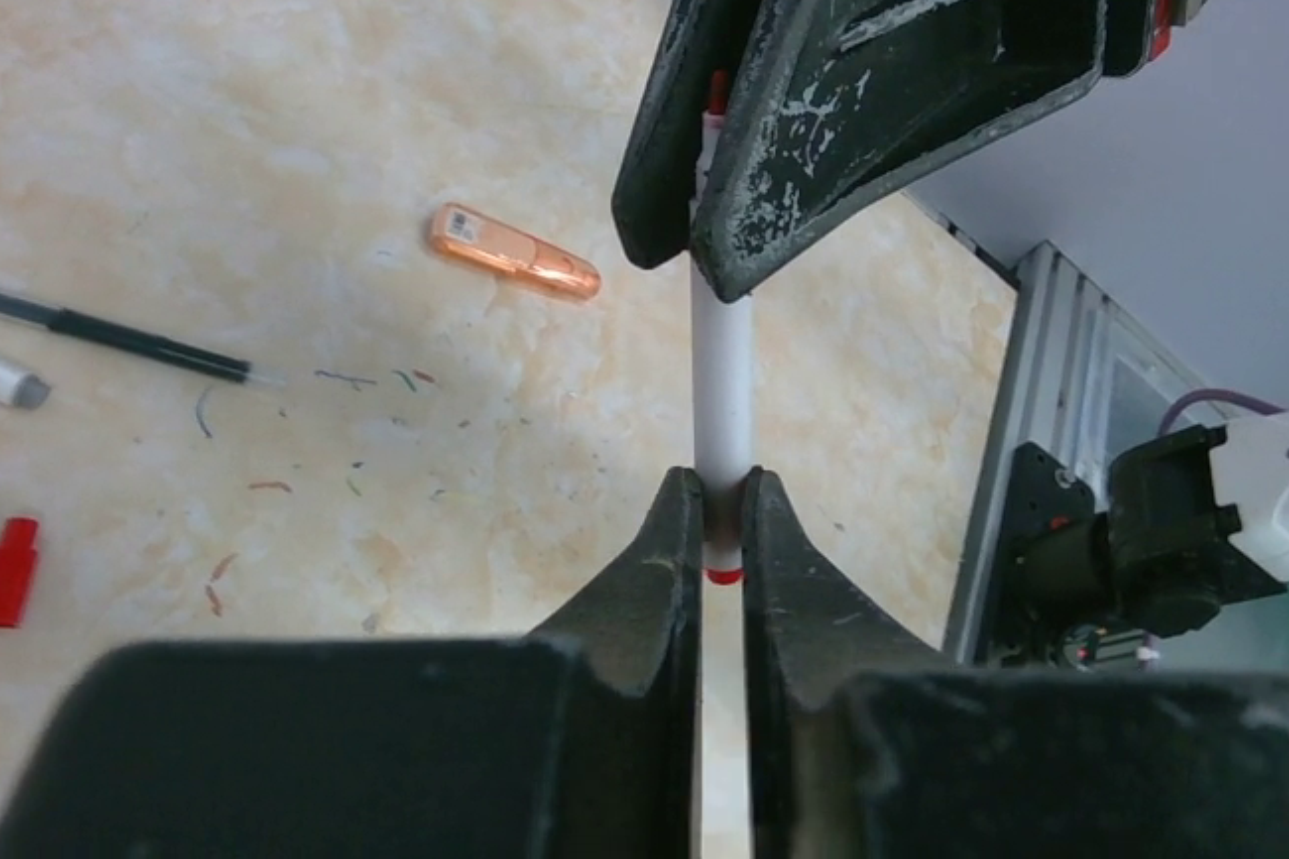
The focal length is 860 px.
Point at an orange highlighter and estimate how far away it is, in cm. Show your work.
Position in the image: (468, 235)
Edge pixels: (431, 220), (598, 287)
Span in pixels = √((598 − 431)² + (287 − 220)²) = 180 px
True span ≈ 8.7 cm
Distance = focal length × true span ÷ span in pixels = 860 × 8.7 ÷ 180 = 41.6 cm
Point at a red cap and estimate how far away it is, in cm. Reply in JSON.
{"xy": [8, 562], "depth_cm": 26.8}
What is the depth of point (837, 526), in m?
0.472
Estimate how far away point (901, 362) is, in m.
0.558
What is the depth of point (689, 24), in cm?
11.4
